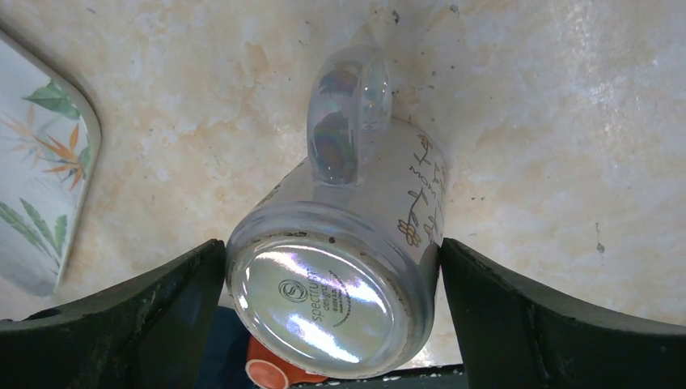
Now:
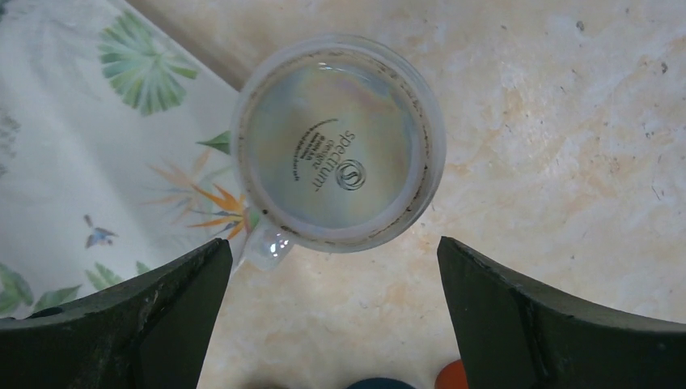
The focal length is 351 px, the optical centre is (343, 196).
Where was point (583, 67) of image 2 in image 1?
[315, 18]
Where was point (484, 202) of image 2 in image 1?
[258, 159]
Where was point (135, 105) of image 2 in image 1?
out of view
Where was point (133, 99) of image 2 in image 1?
out of view
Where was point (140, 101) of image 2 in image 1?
out of view
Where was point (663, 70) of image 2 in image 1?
[394, 20]
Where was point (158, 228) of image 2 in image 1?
[24, 171]
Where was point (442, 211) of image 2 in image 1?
[225, 166]
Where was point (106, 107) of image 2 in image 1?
out of view
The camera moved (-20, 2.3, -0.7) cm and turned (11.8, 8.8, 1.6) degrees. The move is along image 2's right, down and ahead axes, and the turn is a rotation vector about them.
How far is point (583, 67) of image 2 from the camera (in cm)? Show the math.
In image 1: (315, 18)
Lens distortion: small
Without the rotation = (315, 18) rotated by (-11.8, -8.8, -1.6) degrees = (260, 100)
Parallax in x = 260 − 583 = -323 px
Pixels from centre = 260 − 343 = -83 px
Depth = (focal length × move right − pixels from centre × move ahead) ÷ parallax = (351 × (-20) − (-83) × (-0.7)) ÷ (-323) = (-7020 − 58.1) ÷ (-323) = -7078.1 ÷ (-323) = 21.9 cm
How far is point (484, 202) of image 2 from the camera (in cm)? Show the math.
In image 1: (258, 159)
Lens distortion: small
Without the rotation = (258, 159) rotated by (-11.8, -8.8, -1.6) degrees = (198, 235)
Parallax in x = 198 − 484 = -286 px
Pixels from centre = 198 − 343 = -145 px
Depth = (focal length × move right − pixels from centre × move ahead) ÷ parallax = (351 × (-20) − (-145) × (-0.7)) ÷ (-286) = (-7020 − 101.5) ÷ (-286) = -7121.5 ÷ (-286) = 24.9 cm
